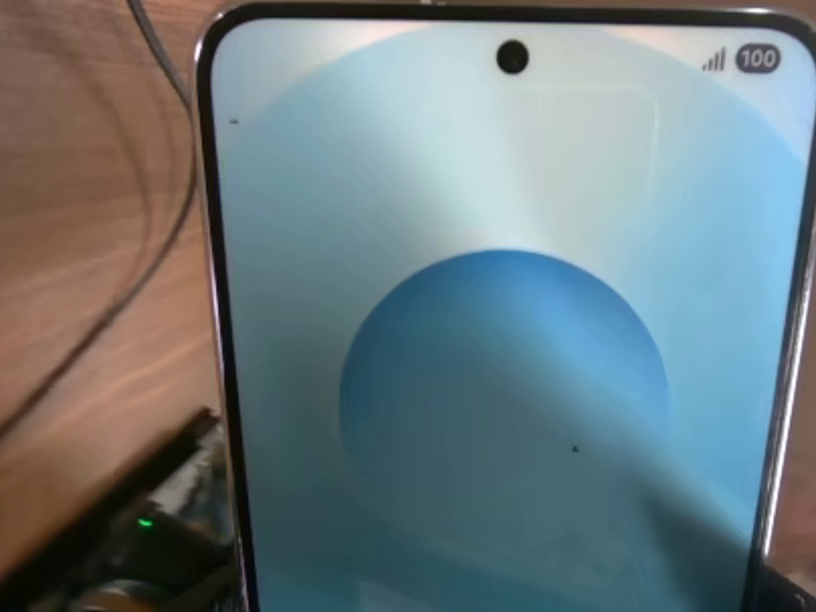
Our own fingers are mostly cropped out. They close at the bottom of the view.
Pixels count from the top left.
(1) For alignment with the phone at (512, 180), how much vertical motion in the tool frame does the gripper need in mm? No need to be exact.
Solution: up by 59
(2) Relative to my fingertips, how far to the side is the phone in mm? No need to be exact.
Solution: right by 2
(3) What distance is the phone from the camera at in mm? No need to be exact. Just the number.
Solution: 72
